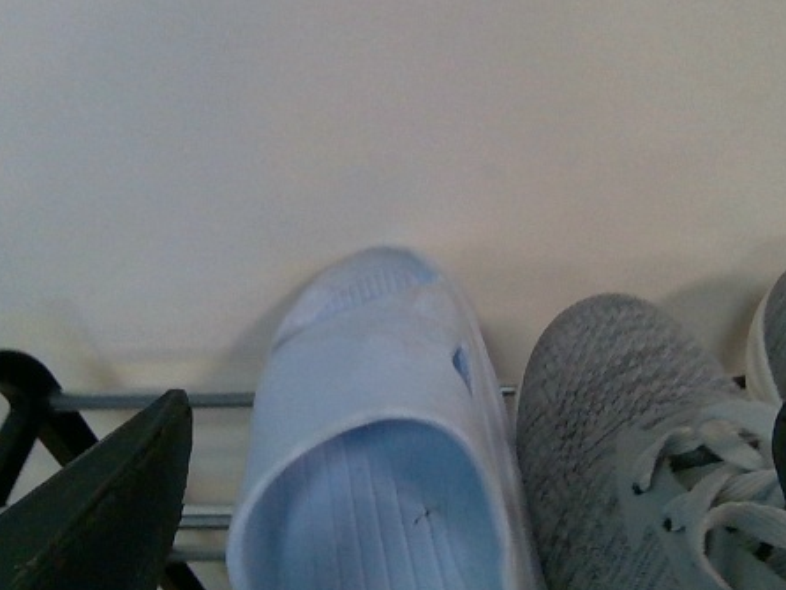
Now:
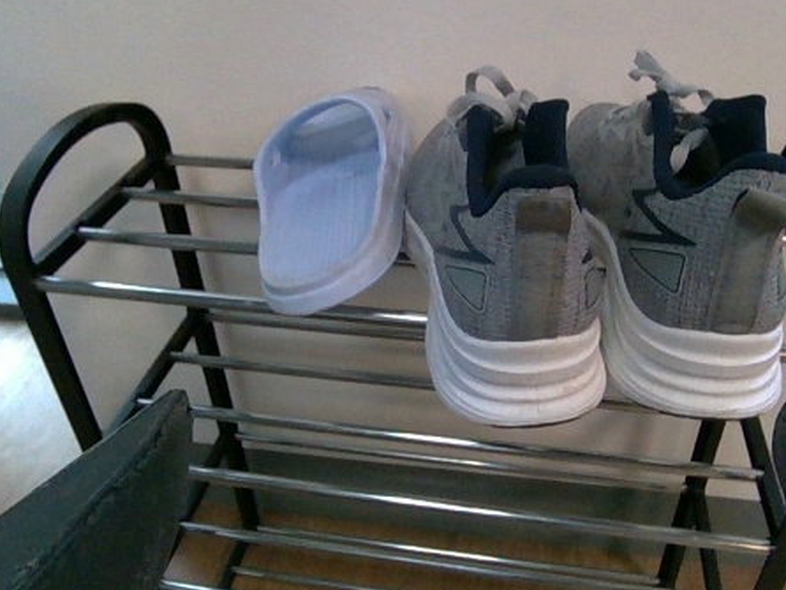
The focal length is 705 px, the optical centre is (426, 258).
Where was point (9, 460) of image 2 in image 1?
out of view
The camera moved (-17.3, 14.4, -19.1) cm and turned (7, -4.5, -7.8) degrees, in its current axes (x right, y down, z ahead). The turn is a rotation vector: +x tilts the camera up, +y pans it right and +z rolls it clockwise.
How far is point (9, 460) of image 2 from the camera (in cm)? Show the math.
Same point in image 1: out of view, so can't triangulate
Estimated depth ≈ 100.6 cm
